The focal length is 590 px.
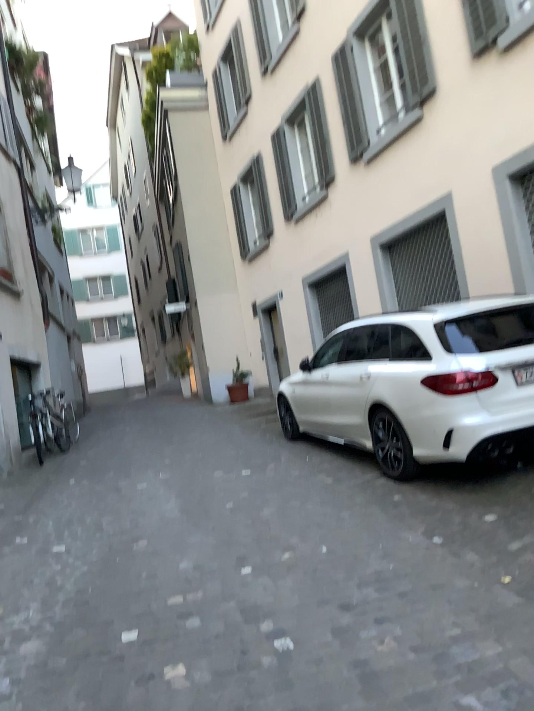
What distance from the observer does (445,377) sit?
14.6 ft

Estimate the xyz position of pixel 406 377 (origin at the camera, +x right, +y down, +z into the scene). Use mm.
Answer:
(1142, 244, 4828)

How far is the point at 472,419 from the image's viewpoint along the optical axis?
4.25 metres

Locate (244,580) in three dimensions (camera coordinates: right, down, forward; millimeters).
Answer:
(-123, 1361, 3465)

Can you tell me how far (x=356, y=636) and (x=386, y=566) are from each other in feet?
2.68

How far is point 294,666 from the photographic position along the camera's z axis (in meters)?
2.48

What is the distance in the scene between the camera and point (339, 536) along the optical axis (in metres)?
4.03

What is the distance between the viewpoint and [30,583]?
3.83 m

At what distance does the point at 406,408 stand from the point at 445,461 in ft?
1.66

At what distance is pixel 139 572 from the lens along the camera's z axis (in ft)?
12.4

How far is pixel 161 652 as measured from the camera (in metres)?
2.74

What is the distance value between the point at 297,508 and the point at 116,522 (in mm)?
1530

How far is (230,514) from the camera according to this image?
15.9ft

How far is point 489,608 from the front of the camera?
279 centimetres

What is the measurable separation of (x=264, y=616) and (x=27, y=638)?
4.02ft

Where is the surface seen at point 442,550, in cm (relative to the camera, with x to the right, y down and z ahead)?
(106, 122, 356)
